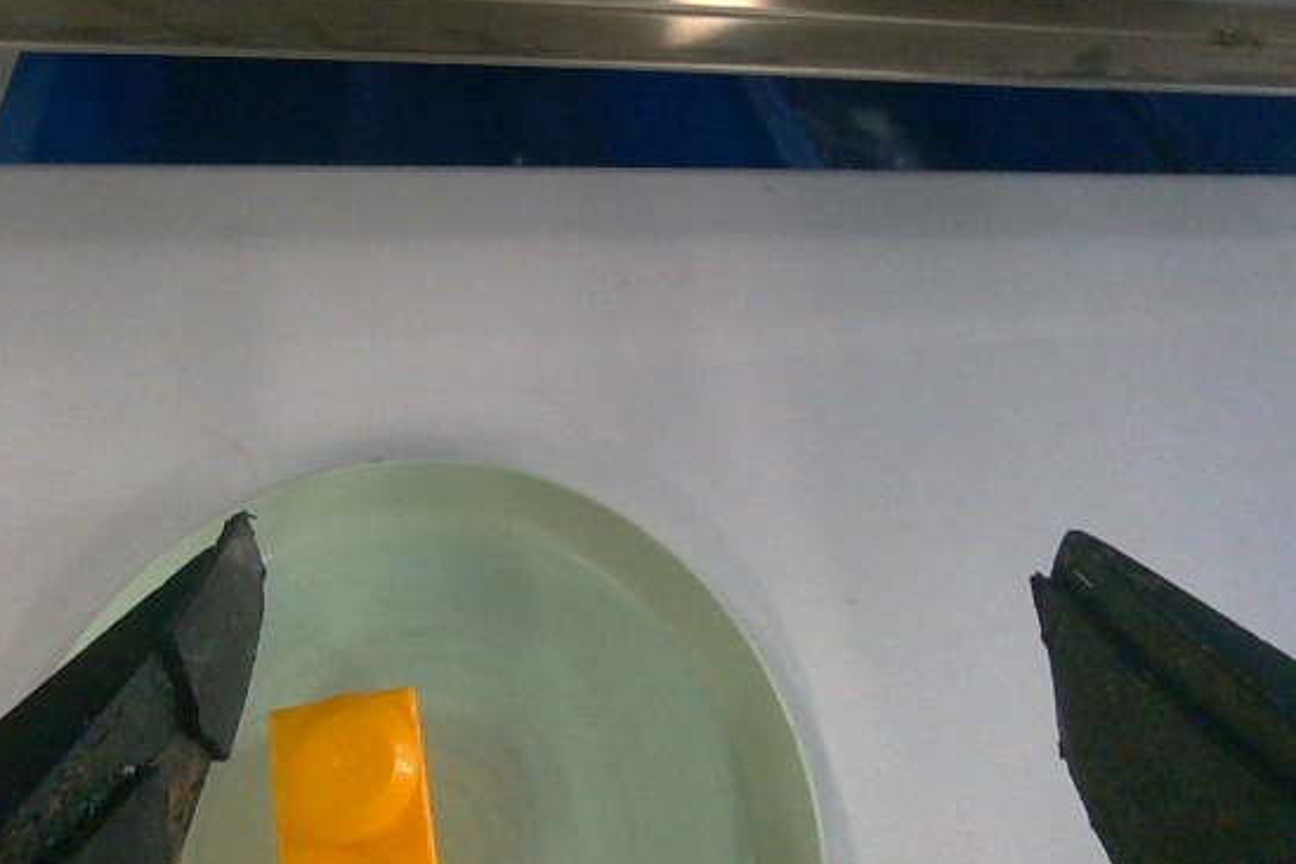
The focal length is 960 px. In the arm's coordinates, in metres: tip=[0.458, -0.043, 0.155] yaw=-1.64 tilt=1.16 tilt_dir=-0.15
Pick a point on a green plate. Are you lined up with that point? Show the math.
Green plate: at (612, 747)
Going straight down, the gripper lands at: (502, 840)
Error right in the picture ~ 0.027 m
Error up in the picture ~ 0.021 m
Picture right, in the arm's axes = (cos(yaw), sin(yaw)) = (cos(-1.64), sin(-1.64)) = (-0.069, -0.998)
Picture up, in the arm's axes = (-sin(yaw), cos(yaw)) = (0.998, -0.069)
Move = error right * picture right + error up * picture up = 0.027 * (-0.069, -0.998) + 0.021 * (0.998, -0.069) = (0.019, -0.028) m
Goal = tip + move = (0.458, -0.043) + (0.019, -0.028) = (0.477, -0.071) m
Length of the move = sqrt(0.019**2 + (-0.028)**2) = 0.034 m
Lined up (within 0.02 m)? 0.034 >= 0.02, so no
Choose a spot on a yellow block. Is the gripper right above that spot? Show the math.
Yellow block: at (348, 754)
Going straight down, the gripper lands at: (502, 840)
Error right in the picture ~ -0.034 m
Error up in the picture ~ 0.005 m
Picture right, in the arm's axes = (cos(yaw), sin(yaw)) = (cos(-1.64), sin(-1.64)) = (-0.069, -0.998)
Picture up, in the arm's axes = (-sin(yaw), cos(yaw)) = (0.998, -0.069)
Move = error right * picture right + error up * picture up = -0.034 * (-0.069, -0.998) + 0.005 * (0.998, -0.069) = (0.007, 0.034) m
Goal = tip + move = (0.458, -0.043) + (0.007, 0.034) = (0.465, -0.009) m
Length of the move = sqrt(0.007**2 + 0.034**2) = 0.035 m
Lined up (within 0.02 m)? 0.035 >= 0.02, so no
